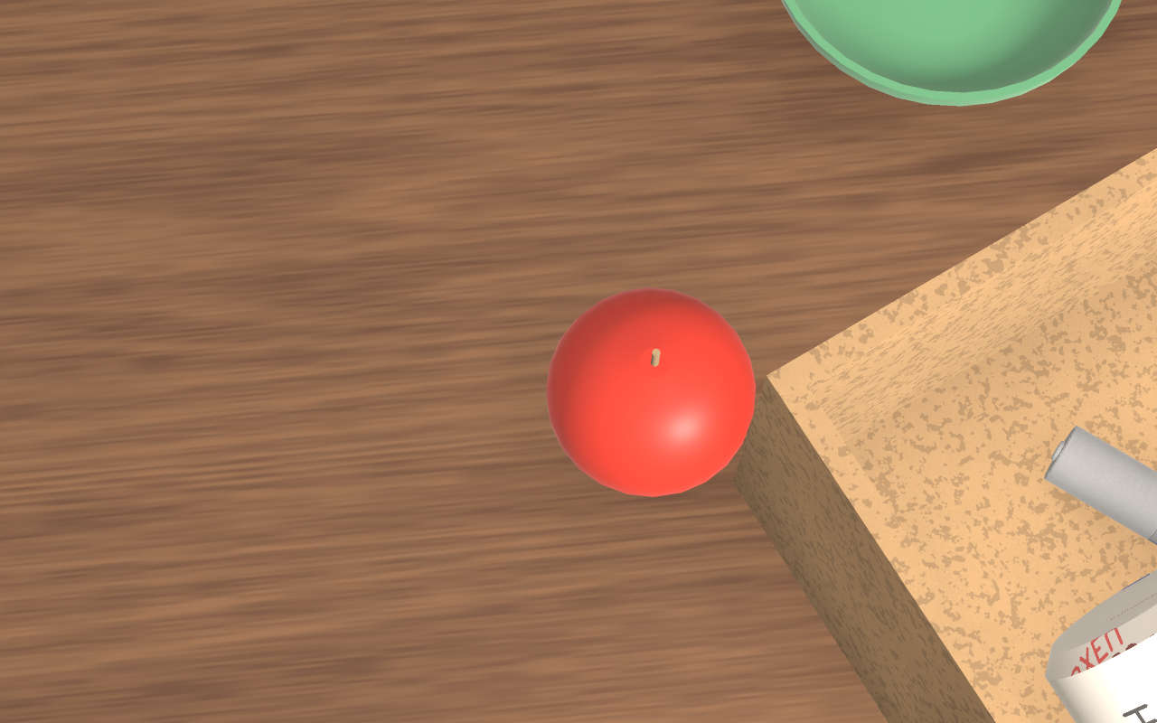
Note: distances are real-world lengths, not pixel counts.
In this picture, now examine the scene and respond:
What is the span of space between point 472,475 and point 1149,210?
23.8 centimetres

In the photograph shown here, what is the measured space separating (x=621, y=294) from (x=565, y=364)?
0.03 metres

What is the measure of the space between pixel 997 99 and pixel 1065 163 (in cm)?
4.4

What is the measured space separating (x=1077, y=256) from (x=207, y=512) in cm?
29.8

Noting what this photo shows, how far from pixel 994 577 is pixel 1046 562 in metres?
0.02

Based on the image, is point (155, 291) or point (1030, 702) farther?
point (155, 291)

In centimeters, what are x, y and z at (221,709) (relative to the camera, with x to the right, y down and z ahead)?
(-11.7, 11.4, 67.6)

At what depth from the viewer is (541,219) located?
73.0cm

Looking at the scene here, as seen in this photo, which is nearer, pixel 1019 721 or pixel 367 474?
pixel 1019 721

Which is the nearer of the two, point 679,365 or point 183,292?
point 679,365

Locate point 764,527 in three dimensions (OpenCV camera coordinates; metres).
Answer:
(0.062, 0.056, 0.693)

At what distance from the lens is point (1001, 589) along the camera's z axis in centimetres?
68.7

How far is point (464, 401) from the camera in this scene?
0.71 meters

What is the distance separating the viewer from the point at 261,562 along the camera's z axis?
691 millimetres

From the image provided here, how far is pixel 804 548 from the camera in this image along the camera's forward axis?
656 mm

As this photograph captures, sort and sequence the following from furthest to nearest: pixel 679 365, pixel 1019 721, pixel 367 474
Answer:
pixel 367 474 → pixel 679 365 → pixel 1019 721

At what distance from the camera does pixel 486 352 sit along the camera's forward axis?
0.71m

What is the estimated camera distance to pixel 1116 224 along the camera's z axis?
0.63 meters

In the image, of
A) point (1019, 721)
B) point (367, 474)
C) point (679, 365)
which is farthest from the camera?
point (367, 474)

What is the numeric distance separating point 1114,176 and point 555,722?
0.25 meters

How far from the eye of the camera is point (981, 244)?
0.73 m

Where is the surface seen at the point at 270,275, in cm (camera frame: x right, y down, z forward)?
(-10.8, -3.0, 72.3)

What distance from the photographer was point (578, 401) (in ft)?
2.14
